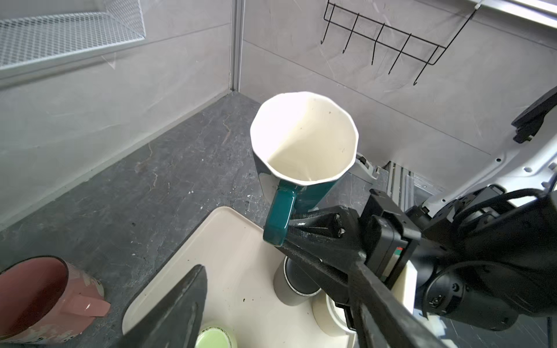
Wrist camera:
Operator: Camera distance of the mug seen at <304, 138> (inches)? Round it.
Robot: about 8 inches
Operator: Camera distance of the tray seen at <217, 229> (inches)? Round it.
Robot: about 18 inches
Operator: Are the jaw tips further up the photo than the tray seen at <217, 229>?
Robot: no
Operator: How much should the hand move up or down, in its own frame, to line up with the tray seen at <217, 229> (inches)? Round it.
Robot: down by 10 inches
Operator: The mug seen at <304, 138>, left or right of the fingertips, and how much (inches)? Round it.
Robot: right by 1 inch
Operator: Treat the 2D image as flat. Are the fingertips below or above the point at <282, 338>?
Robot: above
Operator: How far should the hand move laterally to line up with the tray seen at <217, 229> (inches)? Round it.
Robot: left by 6 inches
